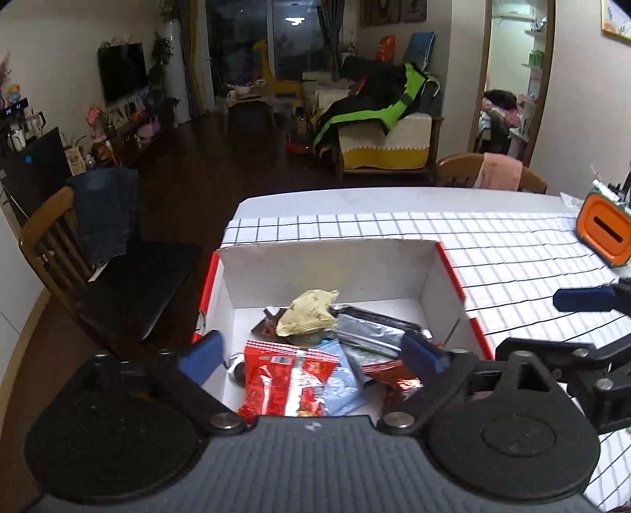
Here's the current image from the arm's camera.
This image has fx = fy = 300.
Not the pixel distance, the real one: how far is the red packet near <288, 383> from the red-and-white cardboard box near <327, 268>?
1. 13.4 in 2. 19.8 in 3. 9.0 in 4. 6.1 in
4. 6.1 in
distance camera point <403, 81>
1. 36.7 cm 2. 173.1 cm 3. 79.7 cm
2. 173.1 cm
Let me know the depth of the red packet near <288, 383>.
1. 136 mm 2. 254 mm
2. 254 mm
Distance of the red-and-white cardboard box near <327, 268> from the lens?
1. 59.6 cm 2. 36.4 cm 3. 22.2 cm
2. 36.4 cm
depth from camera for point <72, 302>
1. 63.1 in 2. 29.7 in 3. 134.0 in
2. 29.7 in
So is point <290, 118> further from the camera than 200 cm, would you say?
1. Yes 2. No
1. Yes
